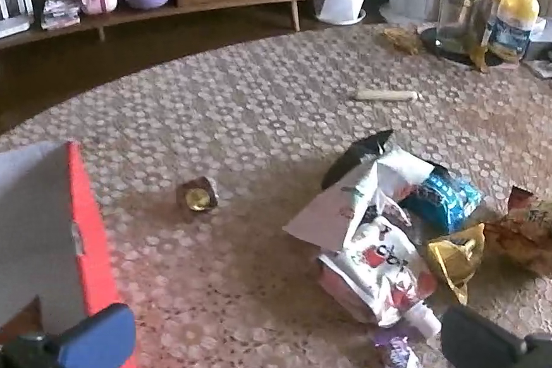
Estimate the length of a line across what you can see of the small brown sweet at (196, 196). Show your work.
Actual span ≈ 3.5 cm
Opposite edges: (178, 202), (215, 191)
Apparent span = √((215 - 178)² + (202 - 191)²) = 39 px
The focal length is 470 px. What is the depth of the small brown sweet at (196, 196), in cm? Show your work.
Distance from the camera = focal length × actual span / apparent span = 470 × 3.5 / 39 = 42.2 cm
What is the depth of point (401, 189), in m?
0.41
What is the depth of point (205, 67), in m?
0.63
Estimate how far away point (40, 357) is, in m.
0.08
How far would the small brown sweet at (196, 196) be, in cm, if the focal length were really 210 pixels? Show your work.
Distance from the camera = focal length × actual span / apparent span = 210 × 3.5 / 39 = 18.8 cm
